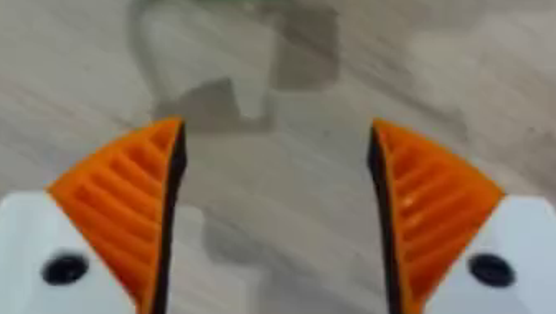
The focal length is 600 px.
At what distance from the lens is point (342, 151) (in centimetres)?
29.3

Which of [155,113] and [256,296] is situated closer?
[155,113]

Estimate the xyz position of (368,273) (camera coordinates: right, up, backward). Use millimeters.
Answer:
(45, -58, -313)

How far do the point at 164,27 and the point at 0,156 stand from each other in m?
0.102

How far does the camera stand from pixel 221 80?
280mm

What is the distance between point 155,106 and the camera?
0.283m

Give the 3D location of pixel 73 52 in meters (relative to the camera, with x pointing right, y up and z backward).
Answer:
(-0.095, 0.049, -0.274)

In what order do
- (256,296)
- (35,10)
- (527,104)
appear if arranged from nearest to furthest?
1. (35,10)
2. (527,104)
3. (256,296)

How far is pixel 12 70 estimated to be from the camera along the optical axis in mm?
275

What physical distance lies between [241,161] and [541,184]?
0.148 metres

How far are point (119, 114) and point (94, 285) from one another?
162 mm

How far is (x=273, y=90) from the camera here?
0.927 ft

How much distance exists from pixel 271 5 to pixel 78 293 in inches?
6.91

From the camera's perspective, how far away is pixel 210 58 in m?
0.277

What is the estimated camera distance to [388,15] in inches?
10.79

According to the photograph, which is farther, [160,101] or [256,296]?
[256,296]

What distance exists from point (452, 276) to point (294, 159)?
6.33 inches

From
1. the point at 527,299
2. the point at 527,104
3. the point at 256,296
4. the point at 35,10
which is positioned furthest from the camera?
the point at 256,296

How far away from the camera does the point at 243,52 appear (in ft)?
0.908

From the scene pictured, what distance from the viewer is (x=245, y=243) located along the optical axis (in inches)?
12.04

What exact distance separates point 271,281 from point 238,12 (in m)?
0.136

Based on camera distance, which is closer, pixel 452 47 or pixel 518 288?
pixel 518 288

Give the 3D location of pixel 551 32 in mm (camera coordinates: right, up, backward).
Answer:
(127, 58, -279)
